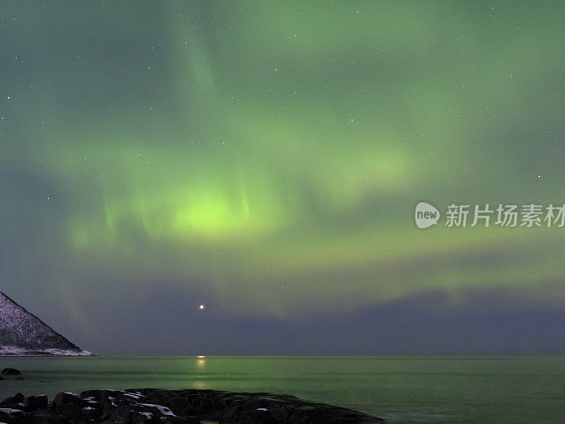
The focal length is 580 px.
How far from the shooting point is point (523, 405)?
4875 cm

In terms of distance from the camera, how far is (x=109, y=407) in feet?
102

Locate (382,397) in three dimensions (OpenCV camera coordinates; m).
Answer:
(9.84, 18.17, 56.68)

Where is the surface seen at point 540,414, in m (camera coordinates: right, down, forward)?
(18.75, 14.74, 42.31)

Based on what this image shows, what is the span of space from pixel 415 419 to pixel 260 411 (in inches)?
456

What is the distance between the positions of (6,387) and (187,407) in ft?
150

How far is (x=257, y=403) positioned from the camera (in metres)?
35.0

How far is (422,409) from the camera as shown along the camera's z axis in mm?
44558

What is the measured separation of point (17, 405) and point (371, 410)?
24418 mm

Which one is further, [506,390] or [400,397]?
[506,390]

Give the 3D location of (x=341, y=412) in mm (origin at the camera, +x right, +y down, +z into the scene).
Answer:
(3490, 11931, 34222)

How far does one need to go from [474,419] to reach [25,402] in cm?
2841

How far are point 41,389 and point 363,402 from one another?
40.7 metres

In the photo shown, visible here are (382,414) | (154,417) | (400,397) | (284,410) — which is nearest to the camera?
(154,417)

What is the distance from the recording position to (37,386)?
74.5 m

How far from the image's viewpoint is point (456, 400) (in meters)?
52.7

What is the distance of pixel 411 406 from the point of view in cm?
4645

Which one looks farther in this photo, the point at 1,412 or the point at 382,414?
the point at 382,414

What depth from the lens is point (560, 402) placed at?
170ft

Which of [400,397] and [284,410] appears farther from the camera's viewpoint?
[400,397]

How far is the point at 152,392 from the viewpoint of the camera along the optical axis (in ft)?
142

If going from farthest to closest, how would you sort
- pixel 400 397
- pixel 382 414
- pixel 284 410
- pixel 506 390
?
pixel 506 390, pixel 400 397, pixel 382 414, pixel 284 410

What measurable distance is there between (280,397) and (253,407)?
26.1ft
